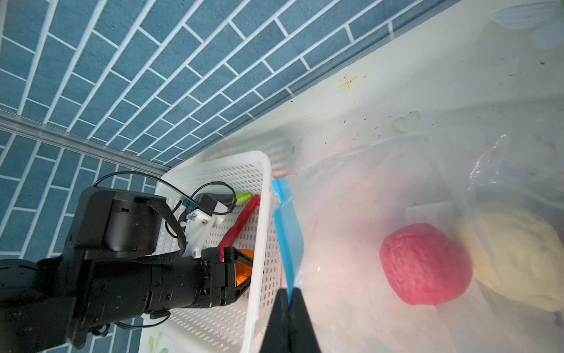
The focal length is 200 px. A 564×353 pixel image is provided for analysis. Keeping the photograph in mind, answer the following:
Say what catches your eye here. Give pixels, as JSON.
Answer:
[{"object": "zipper", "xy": [288, 232]}]

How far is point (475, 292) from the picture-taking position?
0.672 ft

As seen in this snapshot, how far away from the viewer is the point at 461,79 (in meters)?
0.263

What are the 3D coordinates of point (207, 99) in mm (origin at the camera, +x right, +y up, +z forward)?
(-188, 188, 468)

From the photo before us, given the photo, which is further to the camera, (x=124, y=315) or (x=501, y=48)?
(x=501, y=48)

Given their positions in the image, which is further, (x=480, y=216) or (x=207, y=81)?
(x=207, y=81)

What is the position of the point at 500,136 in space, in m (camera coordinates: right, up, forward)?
(0.243, 0.053, 0.226)

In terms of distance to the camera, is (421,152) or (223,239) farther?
(223,239)

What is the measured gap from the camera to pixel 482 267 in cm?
20.6

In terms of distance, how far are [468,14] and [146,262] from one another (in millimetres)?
515

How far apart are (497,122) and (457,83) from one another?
7.0 centimetres

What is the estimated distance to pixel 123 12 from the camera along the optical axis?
0.306m

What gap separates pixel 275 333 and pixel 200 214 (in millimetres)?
290

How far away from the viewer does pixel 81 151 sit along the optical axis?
0.564m

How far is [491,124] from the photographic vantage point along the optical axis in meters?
0.234

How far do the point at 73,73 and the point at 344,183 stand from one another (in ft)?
1.814

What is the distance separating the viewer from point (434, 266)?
0.615 feet

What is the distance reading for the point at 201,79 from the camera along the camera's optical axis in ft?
1.373
